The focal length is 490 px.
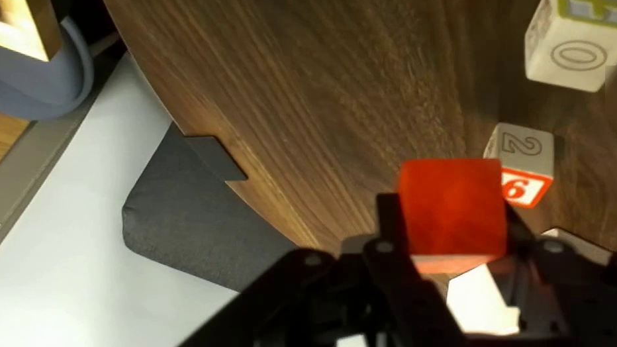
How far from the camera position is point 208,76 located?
0.295 meters

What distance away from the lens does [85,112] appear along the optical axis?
5.375ft

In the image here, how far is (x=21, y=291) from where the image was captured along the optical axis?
1.364 metres

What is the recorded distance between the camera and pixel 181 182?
4.548 feet

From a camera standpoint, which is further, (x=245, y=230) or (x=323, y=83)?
(x=245, y=230)

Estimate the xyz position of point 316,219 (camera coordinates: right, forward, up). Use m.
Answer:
(0.007, 0.405, -0.038)

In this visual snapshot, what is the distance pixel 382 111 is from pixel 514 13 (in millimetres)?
93

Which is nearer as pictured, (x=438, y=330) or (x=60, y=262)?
(x=438, y=330)

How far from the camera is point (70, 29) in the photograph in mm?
1352

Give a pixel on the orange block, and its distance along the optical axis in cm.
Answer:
(451, 209), 14.7 cm

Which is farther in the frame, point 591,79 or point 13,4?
point 13,4

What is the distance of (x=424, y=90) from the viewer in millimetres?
253

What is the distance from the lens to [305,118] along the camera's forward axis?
0.301 metres

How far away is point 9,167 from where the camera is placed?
4.958 feet

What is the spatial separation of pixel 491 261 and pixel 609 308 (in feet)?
0.181

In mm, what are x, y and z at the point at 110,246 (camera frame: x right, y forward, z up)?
(-580, 1495, -215)

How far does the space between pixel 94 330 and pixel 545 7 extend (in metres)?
1.467

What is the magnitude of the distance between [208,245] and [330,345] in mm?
1318
